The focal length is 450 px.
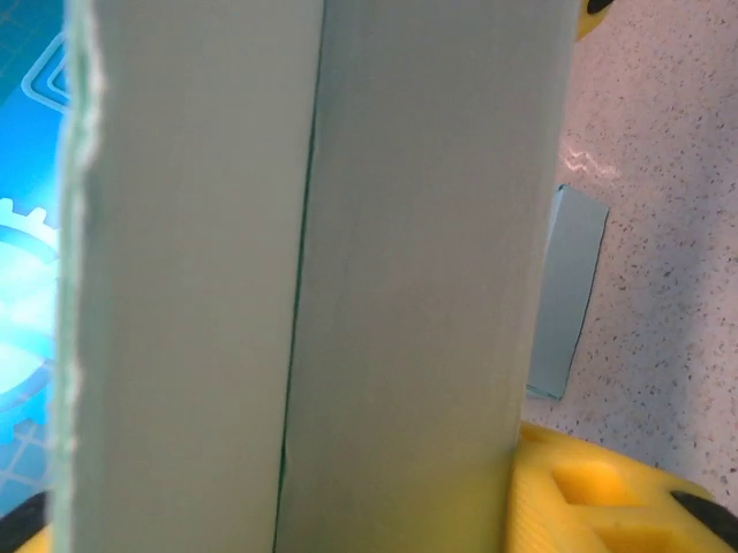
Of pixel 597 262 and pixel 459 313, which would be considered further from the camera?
pixel 597 262

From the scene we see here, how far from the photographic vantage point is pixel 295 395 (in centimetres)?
5.8

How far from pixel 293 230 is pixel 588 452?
6.0cm

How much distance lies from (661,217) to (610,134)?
12.4cm

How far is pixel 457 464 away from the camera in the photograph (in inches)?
2.54

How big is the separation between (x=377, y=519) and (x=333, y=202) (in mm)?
44

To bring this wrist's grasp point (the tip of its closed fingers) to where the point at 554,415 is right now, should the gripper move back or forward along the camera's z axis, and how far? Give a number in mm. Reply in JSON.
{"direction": "forward", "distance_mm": 205}

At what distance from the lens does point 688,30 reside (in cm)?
34.1

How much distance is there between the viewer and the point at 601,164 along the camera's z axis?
37.2 centimetres

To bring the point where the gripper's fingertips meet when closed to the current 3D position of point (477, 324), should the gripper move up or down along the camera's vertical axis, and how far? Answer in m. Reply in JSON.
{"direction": "up", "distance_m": 0.027}

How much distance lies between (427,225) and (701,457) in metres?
0.219

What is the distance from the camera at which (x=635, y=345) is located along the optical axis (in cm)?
26.1

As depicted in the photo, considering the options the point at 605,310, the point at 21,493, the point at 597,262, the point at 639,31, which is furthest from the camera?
the point at 21,493

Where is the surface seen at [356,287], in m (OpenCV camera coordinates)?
(-0.002, 0.002, 0.059)

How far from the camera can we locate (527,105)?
0.205 ft

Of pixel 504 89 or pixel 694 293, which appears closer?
pixel 504 89

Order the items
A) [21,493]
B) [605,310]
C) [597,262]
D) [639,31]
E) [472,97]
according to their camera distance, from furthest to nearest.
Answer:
1. [21,493]
2. [639,31]
3. [597,262]
4. [605,310]
5. [472,97]

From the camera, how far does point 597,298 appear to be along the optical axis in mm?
308

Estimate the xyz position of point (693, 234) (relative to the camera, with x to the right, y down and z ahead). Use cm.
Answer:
(18.8, -2.4, 25.7)

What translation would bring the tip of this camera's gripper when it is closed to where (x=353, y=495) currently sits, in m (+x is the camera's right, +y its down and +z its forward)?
(-0.003, -0.004, -0.032)

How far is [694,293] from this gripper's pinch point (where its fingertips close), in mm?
229

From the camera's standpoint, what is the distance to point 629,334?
0.884 ft

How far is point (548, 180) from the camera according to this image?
65mm

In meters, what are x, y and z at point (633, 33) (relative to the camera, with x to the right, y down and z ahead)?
(0.245, -0.224, 0.411)

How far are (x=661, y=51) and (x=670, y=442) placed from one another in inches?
12.37

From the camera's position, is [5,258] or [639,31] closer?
[639,31]
